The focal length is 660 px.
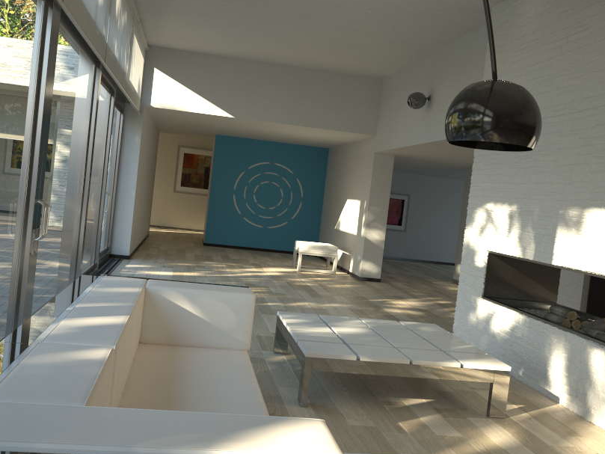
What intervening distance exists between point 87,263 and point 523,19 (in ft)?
15.8

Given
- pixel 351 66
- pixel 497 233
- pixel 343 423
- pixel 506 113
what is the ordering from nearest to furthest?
1. pixel 506 113
2. pixel 343 423
3. pixel 497 233
4. pixel 351 66

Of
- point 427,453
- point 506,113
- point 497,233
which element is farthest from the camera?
point 497,233

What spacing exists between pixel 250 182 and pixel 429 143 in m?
5.84

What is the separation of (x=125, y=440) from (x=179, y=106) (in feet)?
28.2

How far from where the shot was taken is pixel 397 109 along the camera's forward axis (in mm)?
9057

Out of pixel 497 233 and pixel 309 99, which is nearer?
pixel 497 233

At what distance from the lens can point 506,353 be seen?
5.09 m

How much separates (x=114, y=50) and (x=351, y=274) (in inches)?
223

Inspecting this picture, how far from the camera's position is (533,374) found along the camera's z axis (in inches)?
185

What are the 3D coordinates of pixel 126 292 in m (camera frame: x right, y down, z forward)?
(-0.77, 0.29, 2.91)

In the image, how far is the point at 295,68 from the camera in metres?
9.71

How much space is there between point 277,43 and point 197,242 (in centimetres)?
613

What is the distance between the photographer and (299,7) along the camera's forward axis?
664cm

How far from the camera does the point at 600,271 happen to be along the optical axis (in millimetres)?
4072

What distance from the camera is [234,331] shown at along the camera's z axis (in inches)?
128

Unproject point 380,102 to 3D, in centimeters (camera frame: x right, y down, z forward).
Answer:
(117, -188, 995)

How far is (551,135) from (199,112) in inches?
230

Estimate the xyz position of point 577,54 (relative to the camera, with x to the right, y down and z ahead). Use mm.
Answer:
(1883, -1182, 4535)

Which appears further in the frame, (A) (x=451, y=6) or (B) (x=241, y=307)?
(A) (x=451, y=6)

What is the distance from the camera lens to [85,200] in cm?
557

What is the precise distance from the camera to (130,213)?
944 cm
